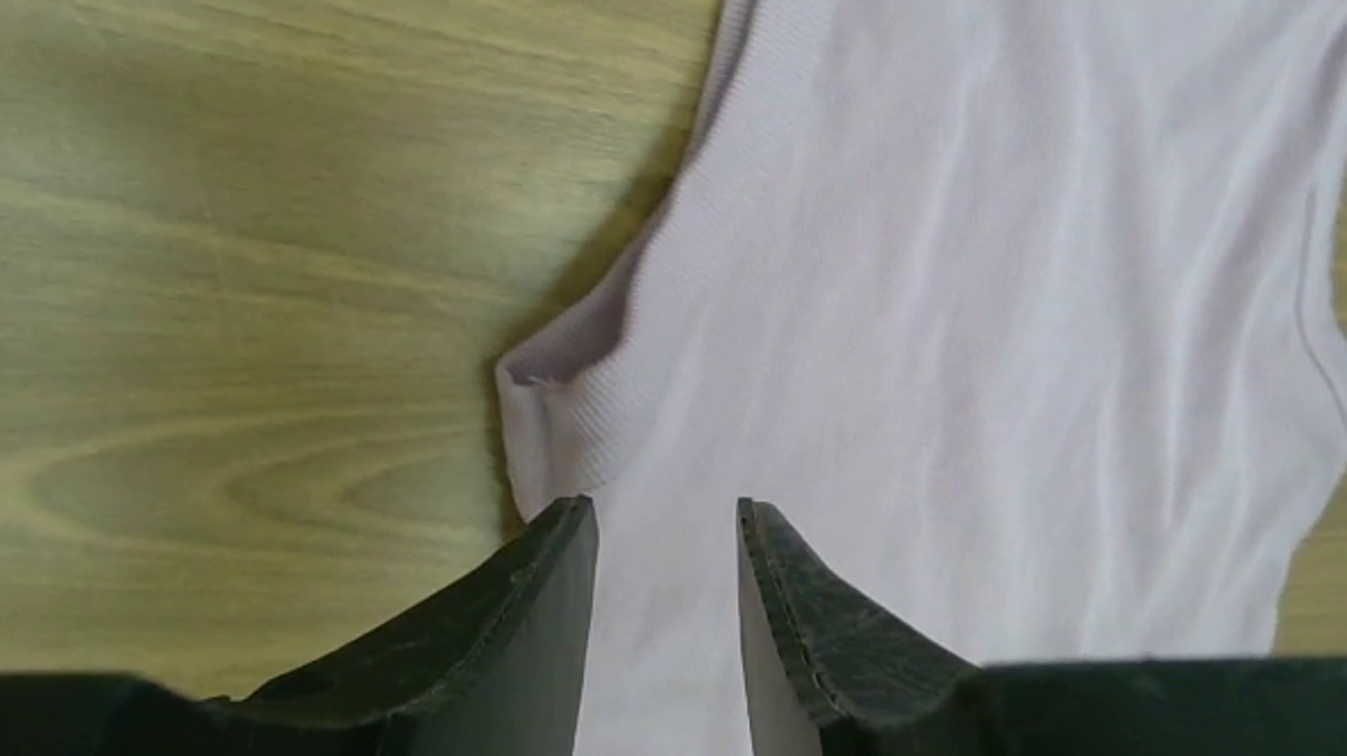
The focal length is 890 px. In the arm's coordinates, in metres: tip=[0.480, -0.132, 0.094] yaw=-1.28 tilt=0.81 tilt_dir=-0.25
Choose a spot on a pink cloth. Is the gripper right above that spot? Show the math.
Pink cloth: pixel (973, 294)
Spot straight below the gripper: (536, 433)
Offset right in the picture ≈ 0.137 m
Offset up in the picture ≈ 0.027 m
Picture right, in the arm's axes = (cos(yaw), sin(yaw)) = (cos(-1.28), sin(-1.28)) = (0.287, -0.958)
Picture up, in the arm's axes = (-sin(yaw), cos(yaw)) = (0.958, 0.287)
Move = offset right × picture right + offset up × picture up = 0.137 × (0.287, -0.958) + 0.027 × (0.958, 0.287) = (0.065, -0.123) m
Goal = tip + move = (0.480, -0.132) + (0.065, -0.123) = (0.545, -0.255) m
Length of the move = √(0.065² + (-0.123)²) = 0.139 m
Lined up (within 0.02 m)? 0.139 ≥ 0.02, so no
